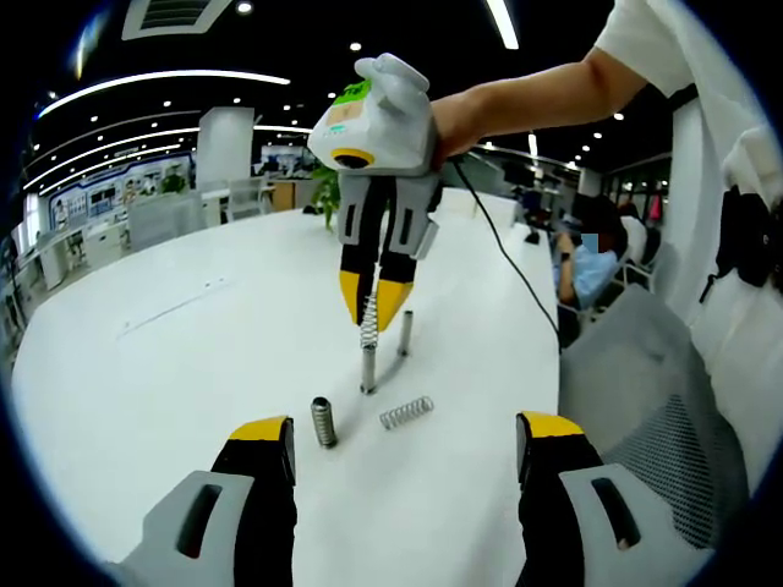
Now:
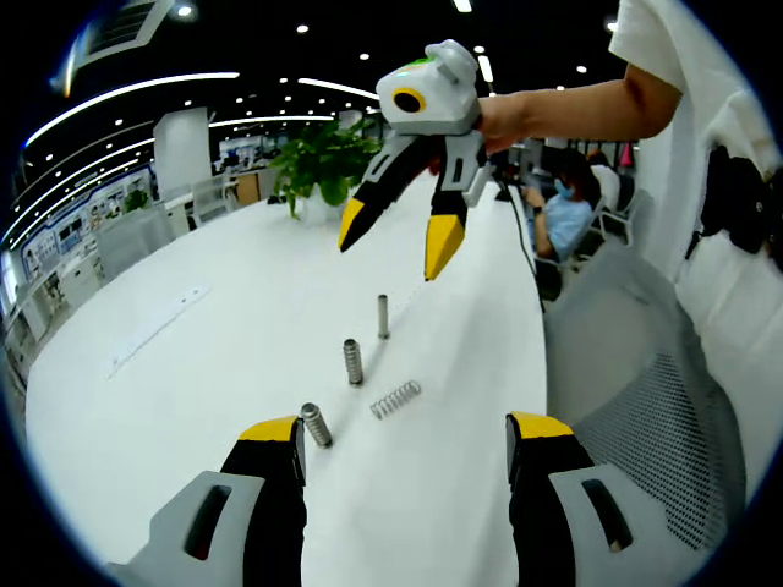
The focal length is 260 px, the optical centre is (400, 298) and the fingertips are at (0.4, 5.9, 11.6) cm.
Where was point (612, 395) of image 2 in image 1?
[622, 435]
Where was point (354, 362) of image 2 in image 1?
[370, 369]
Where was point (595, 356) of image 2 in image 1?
[606, 396]
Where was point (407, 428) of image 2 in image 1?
[416, 442]
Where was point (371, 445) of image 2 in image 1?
[377, 453]
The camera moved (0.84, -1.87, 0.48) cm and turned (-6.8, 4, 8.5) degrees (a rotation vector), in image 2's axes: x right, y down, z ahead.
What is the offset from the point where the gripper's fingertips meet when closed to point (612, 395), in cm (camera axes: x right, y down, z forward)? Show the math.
Match in image 1: (622, 435)
Lens distortion: too large to triangulate
Estimated depth ≈ 19.2 cm
Right of the camera ≈ 22.4 cm
Down from the camera ≈ 10.4 cm
Offset = (right, down, depth) - fingertips = (22.4, 10.4, 19.2) - (0.4, 5.9, 11.6) = (22.0, 4.5, 7.6) cm
Between the fingers? no
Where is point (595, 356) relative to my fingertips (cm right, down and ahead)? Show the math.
Match in image 1: (606, 396)
Lens distortion: too large to triangulate
Estimated depth ≈ 24.2 cm
Right of the camera ≈ 23.4 cm
Down from the camera ≈ 7.0 cm
Offset = (right, down, depth) - fingertips = (23.4, 7.0, 24.2) - (0.4, 5.9, 11.6) = (23.0, 1.1, 12.6) cm
Between the fingers? no
